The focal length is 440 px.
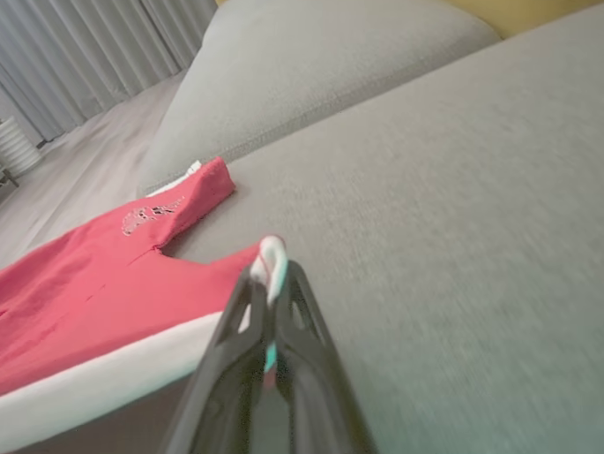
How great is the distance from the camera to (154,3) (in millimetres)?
3294

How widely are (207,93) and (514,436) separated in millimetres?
718

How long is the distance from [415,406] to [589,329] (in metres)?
0.065

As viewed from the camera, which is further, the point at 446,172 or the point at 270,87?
the point at 270,87

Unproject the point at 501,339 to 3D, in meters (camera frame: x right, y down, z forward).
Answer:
(0.072, 0.041, 0.163)

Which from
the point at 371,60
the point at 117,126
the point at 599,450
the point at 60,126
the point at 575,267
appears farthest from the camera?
the point at 60,126

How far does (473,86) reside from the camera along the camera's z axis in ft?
1.081

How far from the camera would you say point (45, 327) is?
0.251 metres

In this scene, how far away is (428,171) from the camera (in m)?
0.257

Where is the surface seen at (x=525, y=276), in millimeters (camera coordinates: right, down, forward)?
(89, 20, 179)

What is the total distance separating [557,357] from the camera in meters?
0.151

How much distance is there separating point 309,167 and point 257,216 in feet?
0.195

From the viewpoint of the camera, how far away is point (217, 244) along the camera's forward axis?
0.283 m

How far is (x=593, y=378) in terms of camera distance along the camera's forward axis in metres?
0.142

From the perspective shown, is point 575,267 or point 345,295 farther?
point 345,295

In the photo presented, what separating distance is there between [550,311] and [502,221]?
54 mm

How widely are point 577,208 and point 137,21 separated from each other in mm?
3813

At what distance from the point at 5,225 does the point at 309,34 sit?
6.902 ft

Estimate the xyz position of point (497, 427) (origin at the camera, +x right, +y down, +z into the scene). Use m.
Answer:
(0.063, 0.065, 0.142)

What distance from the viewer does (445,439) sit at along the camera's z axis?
0.474 ft

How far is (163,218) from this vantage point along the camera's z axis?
317mm

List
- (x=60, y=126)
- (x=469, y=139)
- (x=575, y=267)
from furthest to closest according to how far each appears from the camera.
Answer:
1. (x=60, y=126)
2. (x=469, y=139)
3. (x=575, y=267)

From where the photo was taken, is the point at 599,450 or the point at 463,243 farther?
the point at 463,243
